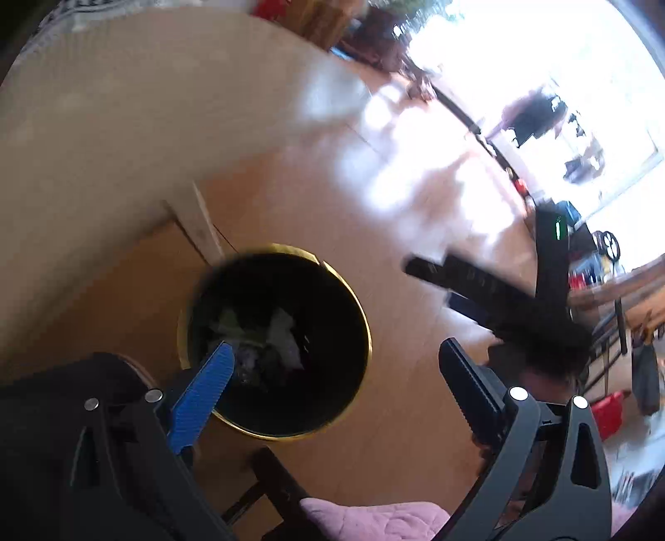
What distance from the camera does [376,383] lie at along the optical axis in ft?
2.063

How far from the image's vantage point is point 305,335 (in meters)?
0.479

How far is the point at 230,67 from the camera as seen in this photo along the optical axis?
15.8cm

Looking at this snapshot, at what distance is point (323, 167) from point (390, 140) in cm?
58.0

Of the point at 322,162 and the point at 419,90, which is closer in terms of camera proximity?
the point at 322,162

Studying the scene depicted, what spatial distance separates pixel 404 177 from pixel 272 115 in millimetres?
1080

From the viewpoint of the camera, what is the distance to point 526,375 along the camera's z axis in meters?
0.132

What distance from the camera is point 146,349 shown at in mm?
409

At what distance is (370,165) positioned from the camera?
40.16 inches

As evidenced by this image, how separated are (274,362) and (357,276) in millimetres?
382

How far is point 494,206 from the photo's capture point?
1.620m

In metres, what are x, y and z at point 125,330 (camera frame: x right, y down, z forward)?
(-0.446, 0.130, 0.398)

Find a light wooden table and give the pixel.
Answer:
[125,125]

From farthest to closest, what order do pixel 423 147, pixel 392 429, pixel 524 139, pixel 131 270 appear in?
pixel 524 139
pixel 423 147
pixel 392 429
pixel 131 270

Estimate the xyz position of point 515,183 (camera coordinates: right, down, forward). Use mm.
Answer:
(2123, -999, 2320)

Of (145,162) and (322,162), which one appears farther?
(322,162)

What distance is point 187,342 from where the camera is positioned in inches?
9.77

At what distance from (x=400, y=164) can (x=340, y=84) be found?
1017mm
